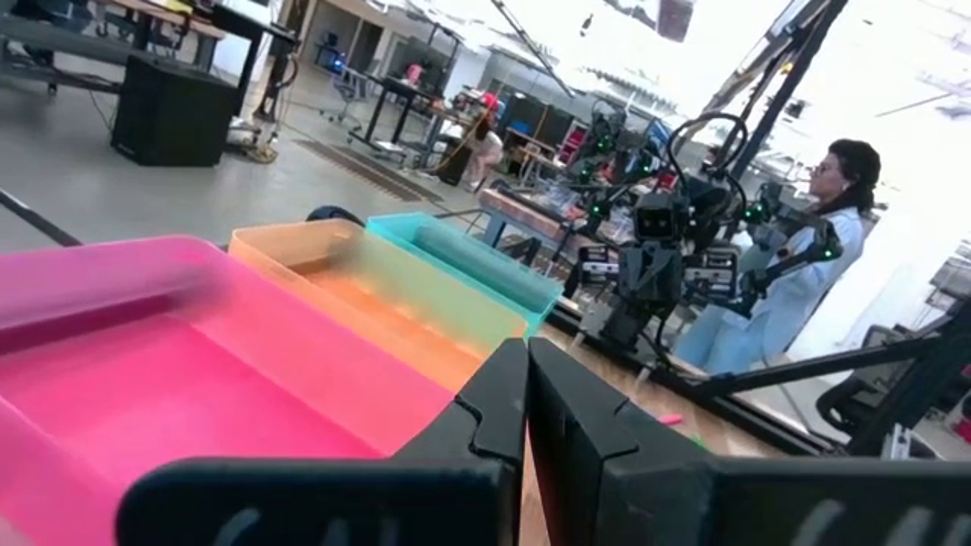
How far must you still advance to be level with the pink translucent plastic bin located at <173, 363>?
Answer:
~8.1 inches
the move, not forward, that aims the claw at the pink translucent plastic bin located at <173, 363>?
Answer:
left 9.2 inches and down 4.7 inches
